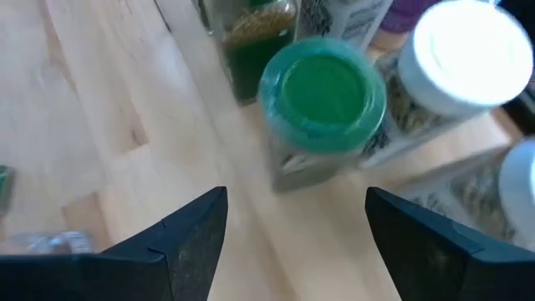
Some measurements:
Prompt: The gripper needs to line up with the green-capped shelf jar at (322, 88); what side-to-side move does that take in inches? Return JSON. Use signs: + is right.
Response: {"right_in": 0.3}

